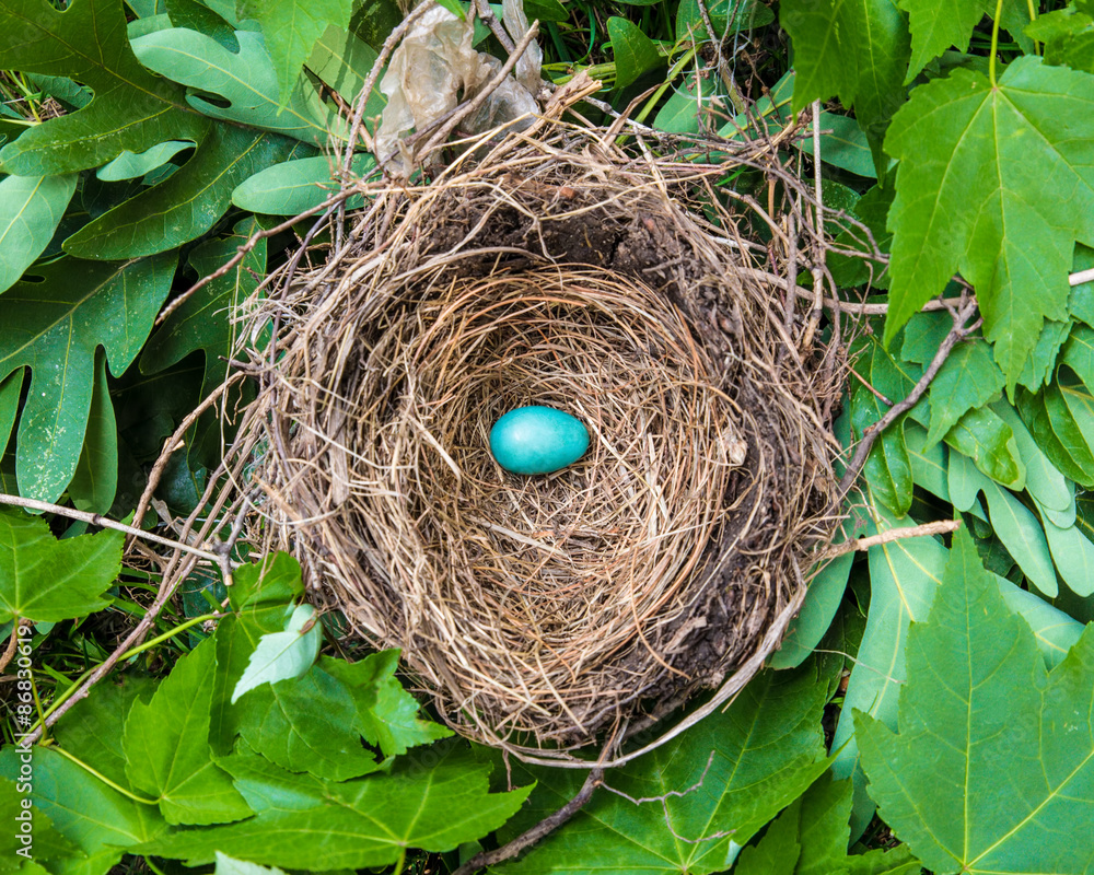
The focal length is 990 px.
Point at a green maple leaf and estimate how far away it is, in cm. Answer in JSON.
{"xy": [181, 747], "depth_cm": 26.2}
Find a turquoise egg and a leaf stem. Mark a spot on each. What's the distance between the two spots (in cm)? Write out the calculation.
Turquoise egg: pixel (537, 440), depth: about 30.1 cm
Leaf stem: pixel (128, 655), depth: about 28.6 cm
Gap in the image plane: about 13.3 cm
Depth gap = 30.1 - 28.6 = 1.5 cm
Straight-line distance = sqrt(gap in the image plane^2 + depth gap^2) = sqrt(13.3^2 + 1.5^2) = 13.4 cm
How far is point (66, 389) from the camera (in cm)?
29.7
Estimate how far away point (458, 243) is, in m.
0.275
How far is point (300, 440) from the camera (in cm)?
26.8
